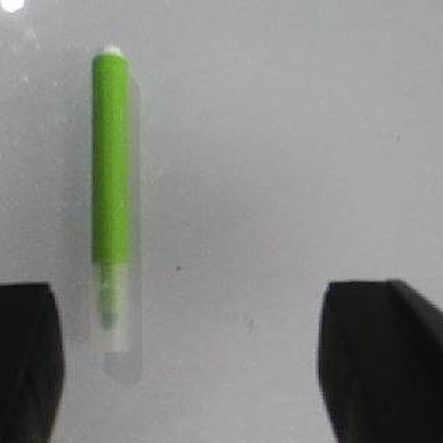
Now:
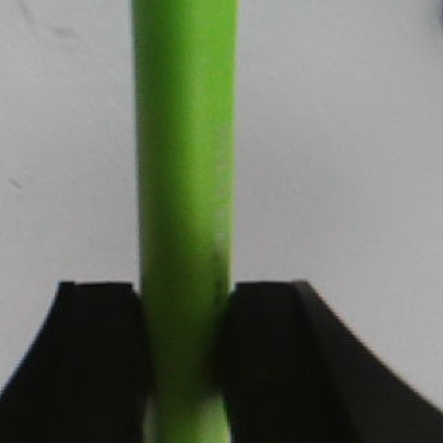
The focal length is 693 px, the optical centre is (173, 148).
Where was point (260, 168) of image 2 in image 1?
out of view
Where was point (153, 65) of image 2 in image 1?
moved
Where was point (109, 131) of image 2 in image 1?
out of view
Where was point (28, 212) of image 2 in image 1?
out of view
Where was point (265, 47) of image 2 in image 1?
out of view
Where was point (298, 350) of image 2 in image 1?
on the gripper
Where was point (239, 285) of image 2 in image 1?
on the gripper
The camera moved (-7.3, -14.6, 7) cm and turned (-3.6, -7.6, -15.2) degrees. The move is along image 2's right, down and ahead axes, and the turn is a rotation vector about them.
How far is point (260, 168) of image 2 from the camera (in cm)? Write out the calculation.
Match in image 1: out of view, so can't triangulate
Depth by eye ≈ 27.6 cm
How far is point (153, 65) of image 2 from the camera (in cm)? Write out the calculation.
Match in image 1: it moved, so can't triangulate
Depth by eye ≈ 9.1 cm
